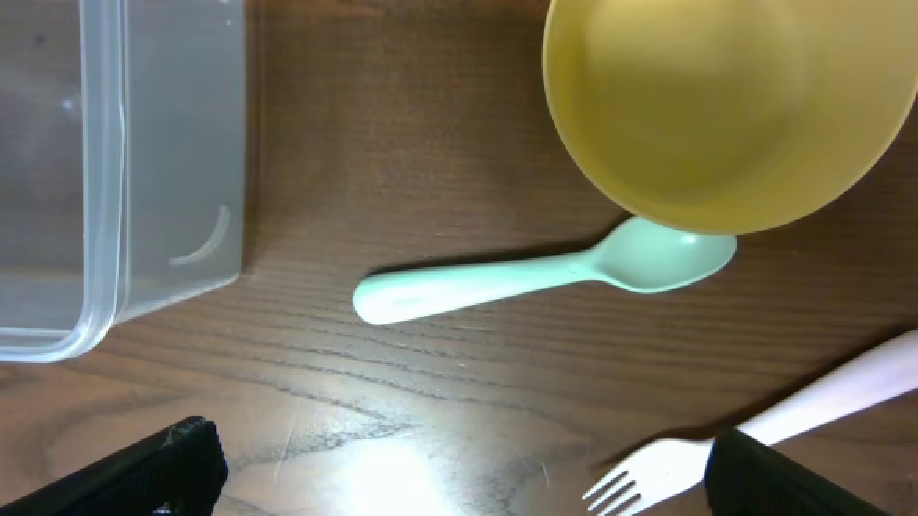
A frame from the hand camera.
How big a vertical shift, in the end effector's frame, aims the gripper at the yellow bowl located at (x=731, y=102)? 5.2 centimeters up
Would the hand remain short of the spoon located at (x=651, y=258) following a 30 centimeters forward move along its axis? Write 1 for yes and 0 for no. 0
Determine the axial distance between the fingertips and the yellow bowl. 14.6 centimeters
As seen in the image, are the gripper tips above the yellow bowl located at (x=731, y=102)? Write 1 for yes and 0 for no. 0
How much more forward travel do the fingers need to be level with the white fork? 10.2 centimeters
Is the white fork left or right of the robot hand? right
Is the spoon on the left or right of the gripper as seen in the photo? right
